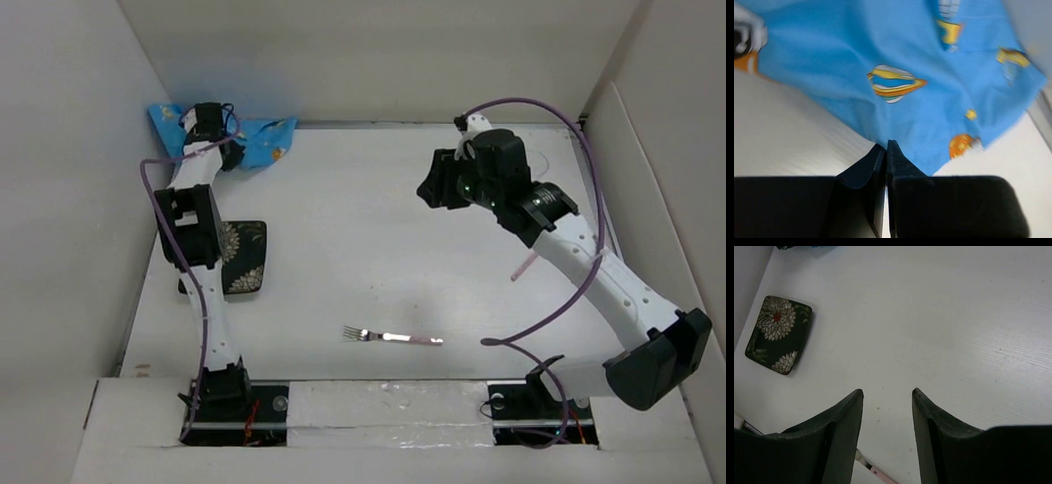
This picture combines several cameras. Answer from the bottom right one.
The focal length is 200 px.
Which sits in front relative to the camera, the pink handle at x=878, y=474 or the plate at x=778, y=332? pink handle
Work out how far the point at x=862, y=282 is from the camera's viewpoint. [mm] 481
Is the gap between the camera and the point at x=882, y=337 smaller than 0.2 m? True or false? False.
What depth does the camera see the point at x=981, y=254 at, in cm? 39.2
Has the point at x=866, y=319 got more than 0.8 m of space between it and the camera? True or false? False.
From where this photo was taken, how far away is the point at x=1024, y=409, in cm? 33.4
